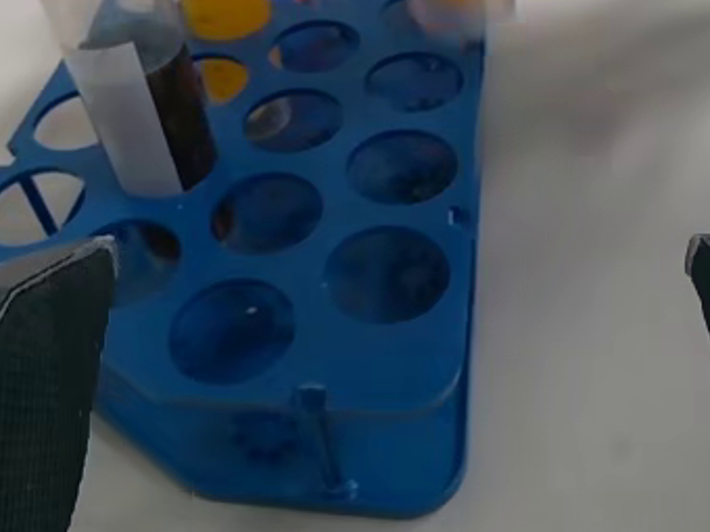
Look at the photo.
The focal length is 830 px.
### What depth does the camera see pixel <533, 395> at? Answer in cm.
20.6 cm

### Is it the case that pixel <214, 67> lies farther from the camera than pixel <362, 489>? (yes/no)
yes

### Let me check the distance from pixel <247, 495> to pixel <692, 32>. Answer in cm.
23.0 cm

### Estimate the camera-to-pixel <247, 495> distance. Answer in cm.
19.0 cm

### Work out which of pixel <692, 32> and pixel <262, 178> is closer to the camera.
pixel <262, 178>

